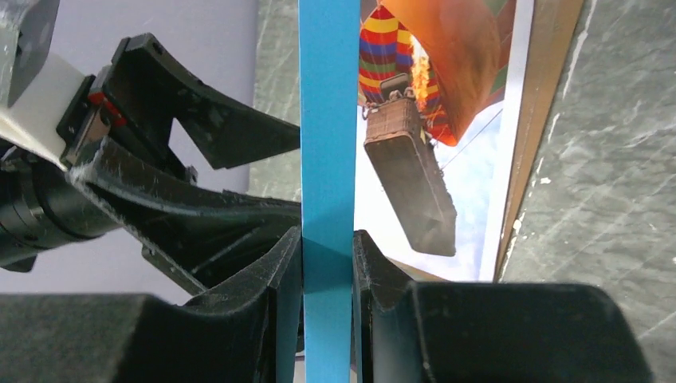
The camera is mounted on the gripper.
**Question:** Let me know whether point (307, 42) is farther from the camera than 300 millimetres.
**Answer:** no

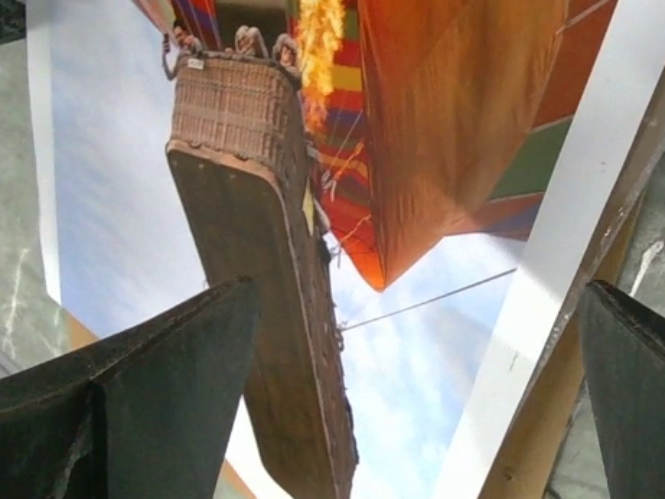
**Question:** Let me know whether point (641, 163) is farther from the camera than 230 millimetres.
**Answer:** no

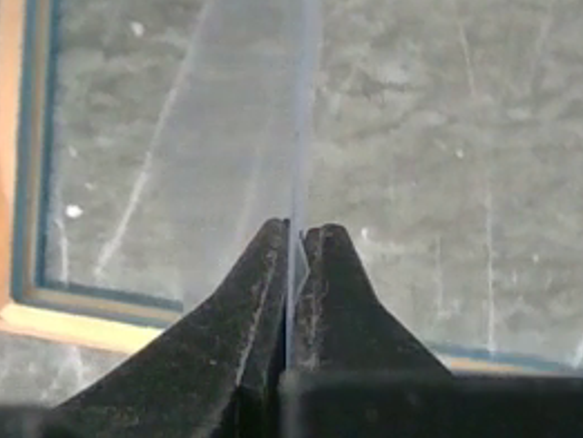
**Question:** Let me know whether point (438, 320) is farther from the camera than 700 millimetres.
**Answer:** no

